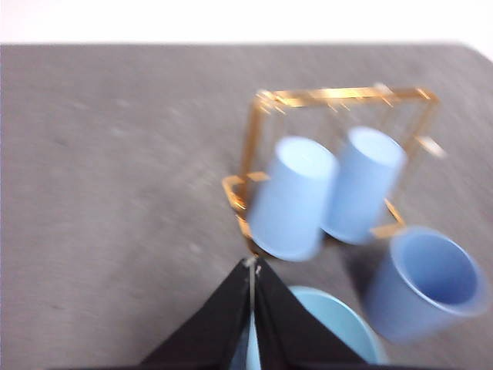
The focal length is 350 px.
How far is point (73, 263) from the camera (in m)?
0.38
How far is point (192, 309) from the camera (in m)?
0.37
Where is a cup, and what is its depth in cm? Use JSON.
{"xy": [428, 285], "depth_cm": 38.5}
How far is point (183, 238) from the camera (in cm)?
42.4
